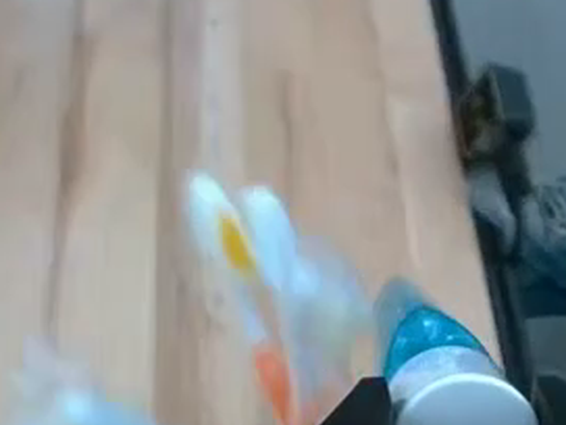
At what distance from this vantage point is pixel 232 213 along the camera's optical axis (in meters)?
0.372

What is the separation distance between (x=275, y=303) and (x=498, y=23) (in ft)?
5.433

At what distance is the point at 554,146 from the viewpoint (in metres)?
1.613

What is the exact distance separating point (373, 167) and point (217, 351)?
0.149m

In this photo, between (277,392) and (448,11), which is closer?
(277,392)

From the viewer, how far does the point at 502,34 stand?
178.2 centimetres

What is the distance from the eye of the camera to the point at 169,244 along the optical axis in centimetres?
35.5

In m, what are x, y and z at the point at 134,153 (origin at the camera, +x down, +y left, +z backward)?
(-0.030, 0.077, -0.380)

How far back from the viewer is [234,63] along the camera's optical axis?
1.401 ft

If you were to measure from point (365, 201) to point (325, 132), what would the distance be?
0.051 metres

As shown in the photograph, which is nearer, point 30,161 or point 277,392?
point 277,392

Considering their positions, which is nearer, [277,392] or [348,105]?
[277,392]

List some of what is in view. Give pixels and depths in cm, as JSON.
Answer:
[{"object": "small teal tube", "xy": [442, 390], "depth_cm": 9.0}]

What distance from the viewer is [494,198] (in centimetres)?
39.6

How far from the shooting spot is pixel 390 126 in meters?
0.428

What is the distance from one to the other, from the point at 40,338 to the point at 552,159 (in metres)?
1.496

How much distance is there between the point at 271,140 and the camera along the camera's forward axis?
0.402 meters

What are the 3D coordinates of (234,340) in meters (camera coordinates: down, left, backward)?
(0.063, 0.023, -0.335)
